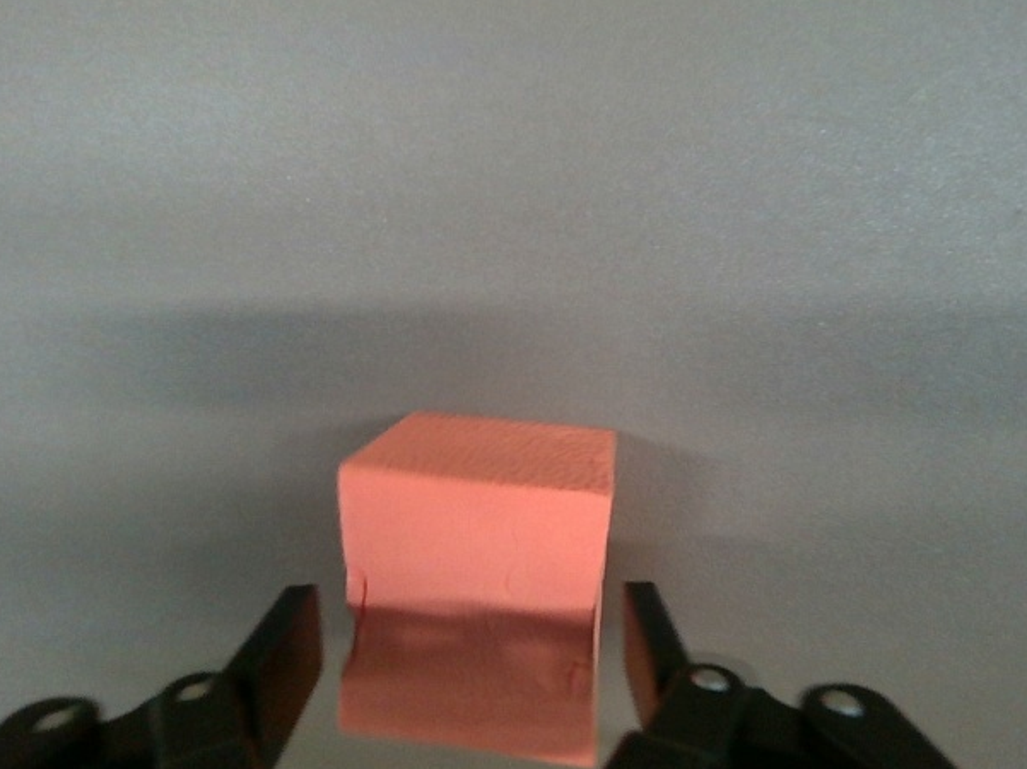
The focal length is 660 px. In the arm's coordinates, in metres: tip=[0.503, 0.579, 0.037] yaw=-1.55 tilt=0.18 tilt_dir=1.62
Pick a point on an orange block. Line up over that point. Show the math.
Orange block: pixel (479, 523)
Where the gripper would land: (471, 605)
Error right in the picture ≈ 0.007 m
Error up in the picture ≈ 0.029 m
Picture right, in the arm's axes = (cos(yaw), sin(yaw)) = (cos(-1.55), sin(-1.55)) = (0.021, -1.000)
Picture up, in the arm's axes = (-sin(yaw), cos(yaw)) = (1.000, 0.021)
Move = error right × picture right + error up × picture up = 0.007 × (0.021, -1.000) + 0.029 × (1.000, 0.021) = (0.029, -0.006) m
Goal = tip + move = (0.503, 0.579) + (0.029, -0.006) = (0.532, 0.573) m
Length of the move = √(0.029² + (-0.006)²) = 0.030 m
Lined up before moving (within 0.02 m)? 0.030 ≥ 0.02, so no
